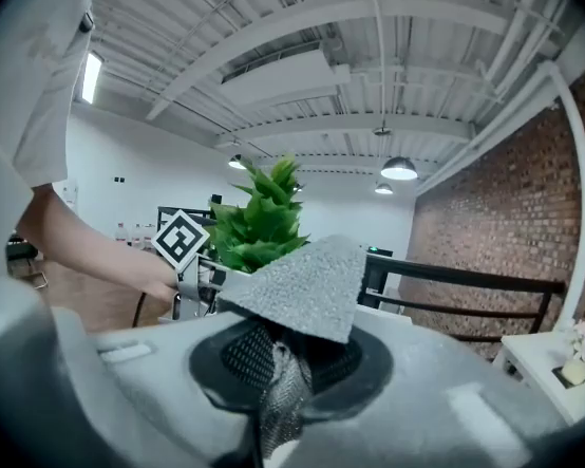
<question>Which is closer: the point at <373, 178>, the point at <227, 92>? Use a full sentence.</question>
<answer>Comparing the point at <373, 178> with the point at <227, 92>, the nearer to the camera is the point at <227, 92>.</answer>
<question>Assess if the point at <392, 168> is at a larger distance from the camera than the point at <155, 204>. Return a boolean.</question>
<answer>False</answer>
<question>The point at <396, 112> is how far from the camera (feet)? Use a full sentence.</question>
<answer>From the viewpoint of this photo, the point at <396, 112> is 6.0 feet away.</answer>
<question>depth of the point at <393, 218>
In feet, please. Use a full sentence.</question>
<answer>The camera is separated from the point at <393, 218> by 16.8 feet.</answer>
<question>Compute the depth of the point at <378, 249> in camera coordinates. In feet, please. Use a full sentence.</question>
<answer>Looking through the camera, the point at <378, 249> is about 18.1 feet away.</answer>
<question>If you measured straight from the point at <378, 249> to the point at <227, 92> with a ruler, what would you get (feet)? Use a full sentence.</question>
<answer>The estimated distance from the point at <227, 92> to the point at <378, 249> is 20.4 feet.</answer>
<question>How far is the point at <373, 178> to the point at <396, 112> (feet)? Use a full sentence.</question>
<answer>The distance separating the point at <373, 178> and the point at <396, 112> is roughly 11.8 feet.</answer>
